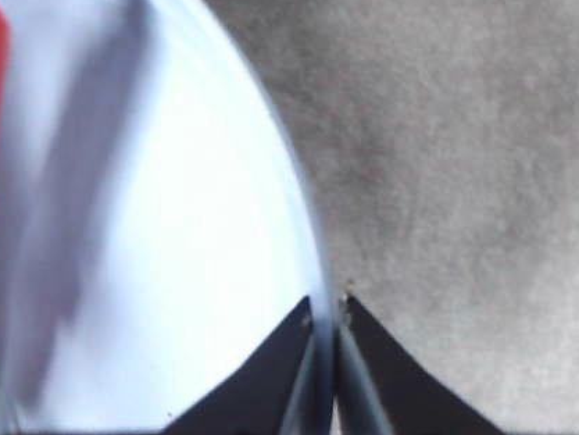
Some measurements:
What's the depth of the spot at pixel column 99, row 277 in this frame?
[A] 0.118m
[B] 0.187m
B
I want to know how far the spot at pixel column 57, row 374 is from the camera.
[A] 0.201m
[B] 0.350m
A
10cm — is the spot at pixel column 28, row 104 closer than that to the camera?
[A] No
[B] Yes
A
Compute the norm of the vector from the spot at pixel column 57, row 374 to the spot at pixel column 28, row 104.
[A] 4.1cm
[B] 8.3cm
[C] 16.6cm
B
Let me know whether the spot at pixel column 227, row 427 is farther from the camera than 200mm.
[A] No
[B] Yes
A
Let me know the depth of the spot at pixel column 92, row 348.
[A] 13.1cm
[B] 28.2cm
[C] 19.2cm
C
